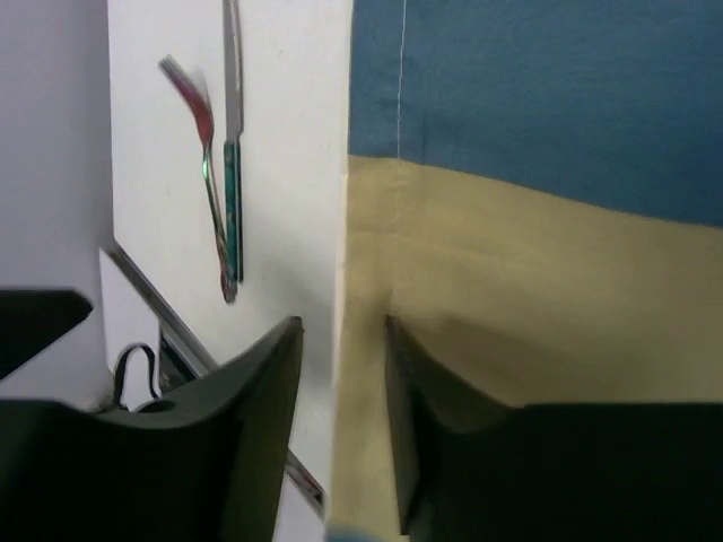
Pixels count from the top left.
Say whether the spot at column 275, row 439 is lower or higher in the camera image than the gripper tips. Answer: lower
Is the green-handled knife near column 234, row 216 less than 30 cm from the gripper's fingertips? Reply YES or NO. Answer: YES
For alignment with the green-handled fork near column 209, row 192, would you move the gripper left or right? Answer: left
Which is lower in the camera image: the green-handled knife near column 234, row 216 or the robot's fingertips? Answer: the robot's fingertips
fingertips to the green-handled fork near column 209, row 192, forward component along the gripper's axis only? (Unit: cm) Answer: ~21.6 cm
